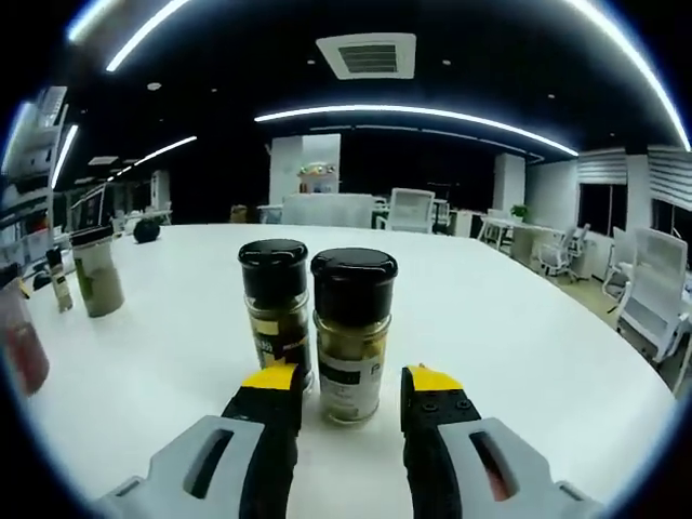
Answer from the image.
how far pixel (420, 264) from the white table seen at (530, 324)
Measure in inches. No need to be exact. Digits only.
11
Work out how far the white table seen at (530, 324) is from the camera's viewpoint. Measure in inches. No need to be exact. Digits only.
9
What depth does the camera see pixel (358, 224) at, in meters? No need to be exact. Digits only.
1.05
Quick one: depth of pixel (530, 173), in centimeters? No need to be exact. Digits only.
417
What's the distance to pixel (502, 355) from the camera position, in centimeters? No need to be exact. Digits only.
18
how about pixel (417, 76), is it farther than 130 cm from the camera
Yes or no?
yes
